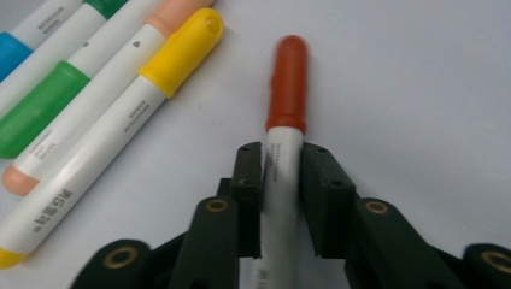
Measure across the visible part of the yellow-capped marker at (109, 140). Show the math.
Real span: about 1.4 cm
Edges: (93, 126), (120, 150)
Span in pixels = sqrt((120 - 93)^2 + (150 - 126)^2) = 36 px
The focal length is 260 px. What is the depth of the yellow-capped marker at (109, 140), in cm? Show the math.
Distance from the camera = focal length * real span / span in pixels = 260 * 1.4 / 36 = 10.1 cm
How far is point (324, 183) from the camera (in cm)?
7.1
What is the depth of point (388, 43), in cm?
13.4
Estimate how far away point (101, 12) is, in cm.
12.6
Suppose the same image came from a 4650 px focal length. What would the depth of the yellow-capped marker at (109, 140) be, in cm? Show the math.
Distance from the camera = focal length * real span / span in pixels = 4650 * 1.4 / 36 = 180.8 cm
